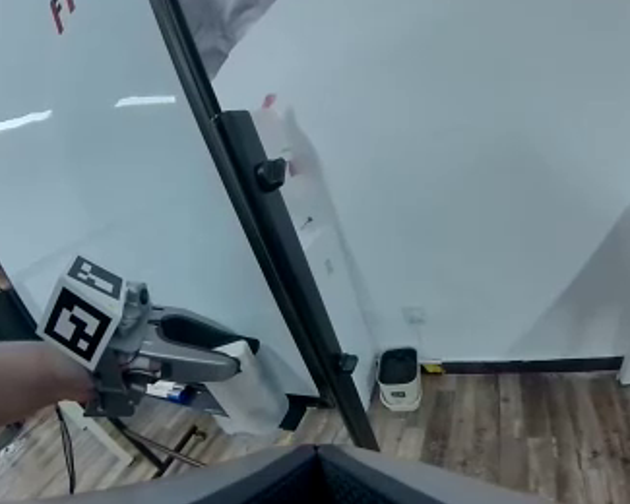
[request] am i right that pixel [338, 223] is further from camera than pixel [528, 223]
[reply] yes
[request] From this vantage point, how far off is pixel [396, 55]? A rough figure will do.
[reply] About 903 mm.
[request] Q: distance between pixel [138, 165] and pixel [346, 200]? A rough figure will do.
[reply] Roughly 938 mm.
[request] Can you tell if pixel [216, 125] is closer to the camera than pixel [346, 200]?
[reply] yes
